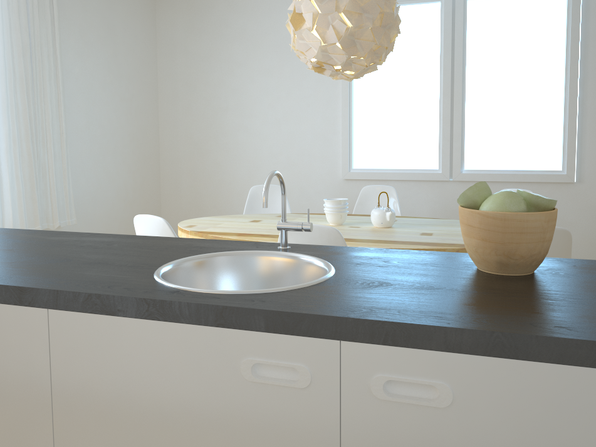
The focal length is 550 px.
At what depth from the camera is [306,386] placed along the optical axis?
97cm

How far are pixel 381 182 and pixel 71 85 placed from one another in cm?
268

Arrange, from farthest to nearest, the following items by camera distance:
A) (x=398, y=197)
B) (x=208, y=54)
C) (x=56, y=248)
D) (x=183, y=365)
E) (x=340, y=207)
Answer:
(x=208, y=54)
(x=398, y=197)
(x=340, y=207)
(x=56, y=248)
(x=183, y=365)

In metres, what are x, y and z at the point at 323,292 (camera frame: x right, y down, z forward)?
(0.05, 0.13, 1.08)

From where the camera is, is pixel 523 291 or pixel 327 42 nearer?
pixel 523 291

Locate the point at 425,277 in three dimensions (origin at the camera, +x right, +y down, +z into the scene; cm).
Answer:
(27, 11, 119)

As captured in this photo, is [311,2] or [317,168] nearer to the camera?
[311,2]

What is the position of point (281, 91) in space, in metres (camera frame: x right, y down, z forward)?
(-0.16, -1.21, 5.04)

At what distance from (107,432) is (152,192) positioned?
4.51 meters

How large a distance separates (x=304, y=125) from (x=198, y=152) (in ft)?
3.65

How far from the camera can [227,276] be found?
4.72ft

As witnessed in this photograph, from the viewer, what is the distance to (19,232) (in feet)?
5.95

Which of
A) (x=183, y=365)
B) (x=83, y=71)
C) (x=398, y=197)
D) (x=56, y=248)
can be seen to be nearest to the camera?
(x=183, y=365)

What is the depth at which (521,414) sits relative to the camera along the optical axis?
86 cm

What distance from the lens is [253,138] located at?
5.19 meters

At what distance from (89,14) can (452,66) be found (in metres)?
3.02

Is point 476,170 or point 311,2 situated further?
point 476,170

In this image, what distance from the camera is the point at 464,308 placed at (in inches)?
38.2

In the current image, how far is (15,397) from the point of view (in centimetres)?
118

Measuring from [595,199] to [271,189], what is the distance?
8.38 feet

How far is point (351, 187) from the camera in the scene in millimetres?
4966

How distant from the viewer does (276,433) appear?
998 millimetres

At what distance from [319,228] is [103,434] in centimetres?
130
